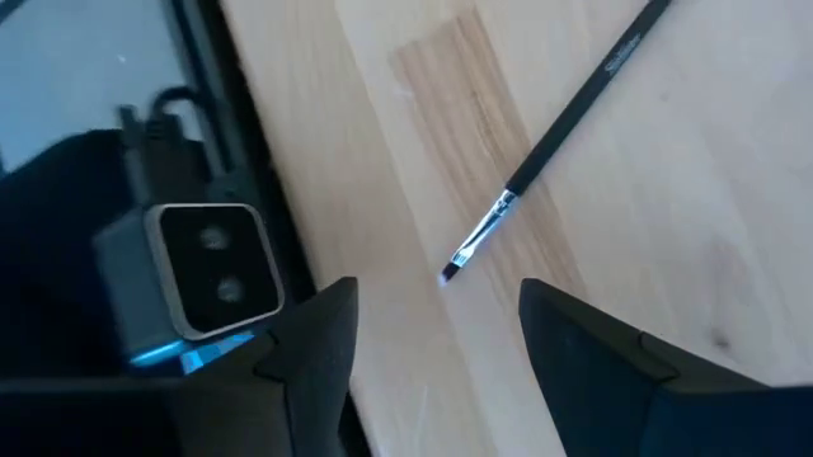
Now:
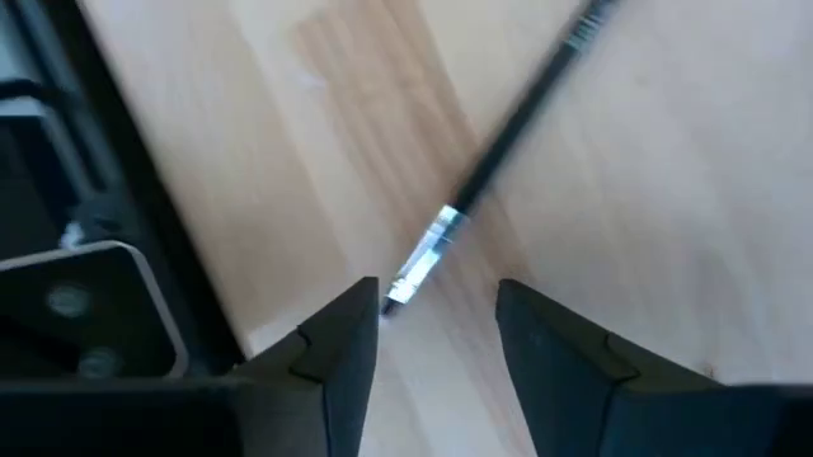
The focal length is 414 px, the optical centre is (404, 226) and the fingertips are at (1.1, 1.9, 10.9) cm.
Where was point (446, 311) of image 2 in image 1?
[495, 274]
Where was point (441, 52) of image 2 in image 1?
[504, 72]
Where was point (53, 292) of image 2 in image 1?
[205, 229]
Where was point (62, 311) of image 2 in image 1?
[210, 244]
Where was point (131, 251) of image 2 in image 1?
[253, 214]
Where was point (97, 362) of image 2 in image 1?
[230, 288]
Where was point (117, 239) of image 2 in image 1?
[244, 202]
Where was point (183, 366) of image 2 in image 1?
[283, 306]
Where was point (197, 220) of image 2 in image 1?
[300, 202]
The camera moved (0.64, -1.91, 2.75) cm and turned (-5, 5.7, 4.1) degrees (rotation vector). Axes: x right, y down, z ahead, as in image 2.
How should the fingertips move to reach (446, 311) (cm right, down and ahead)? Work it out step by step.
Same point in image 1: (495, 274)
Lens distortion: small
Without the rotation = (495, 274) rotated by (5, -5.7, -4.1) degrees = (454, 232)
Disparity in y = 232 - 311 = -79 px
Pixels from centre = 232 - 226 = 6 px
Depth = (focal length * move down - pixels from centre * move ahead) / disparity = (414 * (-1.91) - 6 * 2.75) / (-79) = (-790.74 - 16.5) / (-79) = -807.24 / (-79) = 10.2 cm
Right of the camera = (x - centre x) * depth / focal length = (446 - 404) * 10.2 / 414 = 1.0 cm
Down from the camera = (y - centre y) * depth / focal length = (311 - 226) * 10.2 / 414 = 2.1 cm
From the fingertips = (right, down, depth) - fingertips = (1.0, 2.1, 10.2) - (1.1, 1.9, 10.9) = (-0.1, 0.2, -0.7) cm
Is that point where the fingertips would close? yes
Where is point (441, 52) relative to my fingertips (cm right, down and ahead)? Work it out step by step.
Same point in image 1: (504, 72)
Lens distortion: small
Without the rotation = (504, 72) rotated by (5, -5.7, -4.1) degrees = (452, 27)
Disparity in y = 27 - 52 = -25 px
Pixels from centre = 27 - 226 = -199 px
Depth = (focal length * move down - pixels from centre * move ahead) / disparity = (414 * (-1.91) - (-199) * 2.75) / (-25) = (-790.74 - (-547.25)) / (-25) = -243.49 / (-25) = 9.7 cm
Right of the camera = (x - centre x) * depth / focal length = (441 - 404) * 9.7 / 414 = 0.9 cm
Down from the camera = (y - centre y) * depth / focal length = (52 - 226) * 9.7 / 414 = -4.1 cm
From the fingertips = (right, down, depth) - fingertips = (0.9, -4.1, 9.7) - (1.1, 1.9, 10.9) = (-0.2, -6.0, -1.2) cm
Is that point where the fingertips would close? no
